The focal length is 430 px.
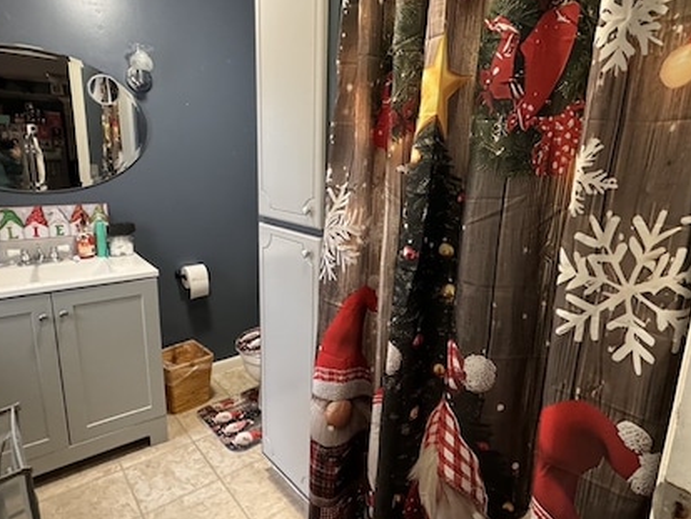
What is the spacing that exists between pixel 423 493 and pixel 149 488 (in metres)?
1.34

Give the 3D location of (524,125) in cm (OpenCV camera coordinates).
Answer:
(36, -27, 87)

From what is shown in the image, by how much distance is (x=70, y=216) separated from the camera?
2193 millimetres

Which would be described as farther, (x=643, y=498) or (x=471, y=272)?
(x=471, y=272)

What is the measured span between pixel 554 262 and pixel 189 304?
227cm

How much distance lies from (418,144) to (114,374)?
174 cm

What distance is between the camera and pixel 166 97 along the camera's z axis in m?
2.34

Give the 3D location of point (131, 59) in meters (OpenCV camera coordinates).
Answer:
(-1.09, -1.02, 2.19)

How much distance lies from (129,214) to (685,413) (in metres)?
2.47

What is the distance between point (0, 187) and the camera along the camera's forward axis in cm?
202

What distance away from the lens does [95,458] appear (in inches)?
81.0

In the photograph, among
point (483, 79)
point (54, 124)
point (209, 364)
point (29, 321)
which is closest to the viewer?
point (483, 79)

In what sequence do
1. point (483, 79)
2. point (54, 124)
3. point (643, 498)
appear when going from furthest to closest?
point (54, 124) → point (483, 79) → point (643, 498)

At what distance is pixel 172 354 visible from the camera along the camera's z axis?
2.57 metres

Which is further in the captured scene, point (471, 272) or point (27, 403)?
point (27, 403)

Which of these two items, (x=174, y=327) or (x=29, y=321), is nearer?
(x=29, y=321)

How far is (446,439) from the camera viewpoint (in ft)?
3.53

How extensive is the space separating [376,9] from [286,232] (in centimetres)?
78

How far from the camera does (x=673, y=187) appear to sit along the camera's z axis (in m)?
0.66

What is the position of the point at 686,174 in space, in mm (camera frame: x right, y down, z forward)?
(517, -130, 647)

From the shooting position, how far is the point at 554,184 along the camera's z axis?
0.87 m

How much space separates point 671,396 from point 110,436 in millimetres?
2156

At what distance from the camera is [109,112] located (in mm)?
2200
